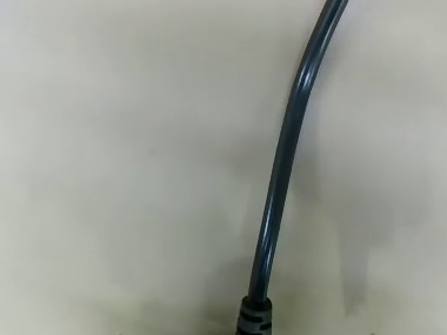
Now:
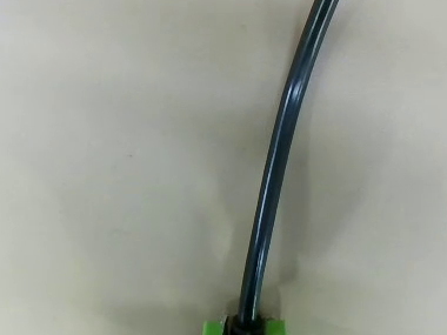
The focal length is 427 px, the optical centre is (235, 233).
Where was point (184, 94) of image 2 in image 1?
[199, 106]
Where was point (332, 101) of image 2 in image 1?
[336, 114]
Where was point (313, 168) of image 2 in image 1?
[318, 177]
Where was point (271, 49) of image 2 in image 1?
[279, 66]
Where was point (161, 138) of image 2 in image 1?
[178, 145]
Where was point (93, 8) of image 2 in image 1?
[119, 25]
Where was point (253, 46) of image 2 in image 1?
[263, 62]
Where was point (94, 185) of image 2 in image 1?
[114, 188]
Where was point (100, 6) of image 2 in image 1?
[125, 23]
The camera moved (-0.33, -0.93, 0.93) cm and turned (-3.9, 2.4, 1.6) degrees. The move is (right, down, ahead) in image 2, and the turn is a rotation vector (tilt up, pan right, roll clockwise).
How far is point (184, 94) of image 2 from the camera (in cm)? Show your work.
Same point in image 1: (199, 106)
Lens distortion: too large to triangulate
Estimated depth: about 13.1 cm
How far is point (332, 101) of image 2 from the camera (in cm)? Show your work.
Same point in image 1: (336, 114)
Lens distortion: too large to triangulate
Estimated depth: about 12.9 cm
